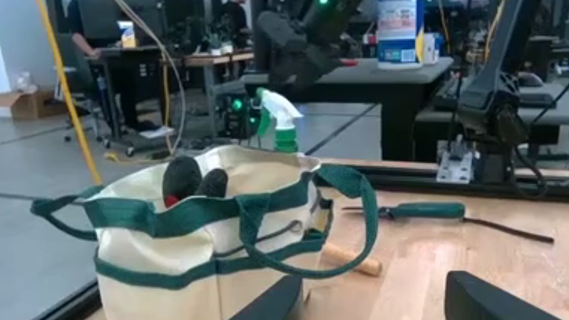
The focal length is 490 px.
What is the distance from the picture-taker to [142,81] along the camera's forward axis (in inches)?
179.77

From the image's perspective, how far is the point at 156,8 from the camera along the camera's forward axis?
4.148m

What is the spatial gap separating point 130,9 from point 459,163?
3.709 m

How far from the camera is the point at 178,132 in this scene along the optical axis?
15.216 feet

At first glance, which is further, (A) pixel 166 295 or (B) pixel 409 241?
(B) pixel 409 241

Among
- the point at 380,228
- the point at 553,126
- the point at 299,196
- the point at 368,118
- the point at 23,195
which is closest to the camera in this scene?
the point at 299,196

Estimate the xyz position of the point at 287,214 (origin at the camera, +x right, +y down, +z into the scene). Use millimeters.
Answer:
(3, 40, 355)

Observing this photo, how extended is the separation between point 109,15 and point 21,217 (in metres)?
1.797

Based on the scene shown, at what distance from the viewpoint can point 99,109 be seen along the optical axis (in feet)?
14.804

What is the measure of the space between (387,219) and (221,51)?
443.2 cm

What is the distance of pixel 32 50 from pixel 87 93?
2449 millimetres

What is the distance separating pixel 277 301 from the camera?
0.286ft

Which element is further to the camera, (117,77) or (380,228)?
(117,77)

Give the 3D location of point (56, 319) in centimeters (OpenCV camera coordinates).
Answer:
(-19.6, 13.8, 42.2)

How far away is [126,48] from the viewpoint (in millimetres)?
4051

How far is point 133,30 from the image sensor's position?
163.81 inches

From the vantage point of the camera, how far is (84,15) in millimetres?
4012

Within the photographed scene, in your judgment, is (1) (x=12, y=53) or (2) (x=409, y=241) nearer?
(2) (x=409, y=241)

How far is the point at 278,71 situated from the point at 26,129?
225.54 inches

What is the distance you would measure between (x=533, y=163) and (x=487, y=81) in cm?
13.9

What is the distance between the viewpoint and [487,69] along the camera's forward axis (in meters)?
0.689

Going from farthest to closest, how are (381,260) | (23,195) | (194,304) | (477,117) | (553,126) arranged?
(23,195) > (553,126) > (477,117) > (381,260) > (194,304)

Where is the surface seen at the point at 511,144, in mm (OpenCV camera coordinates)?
(334, -23, 688)
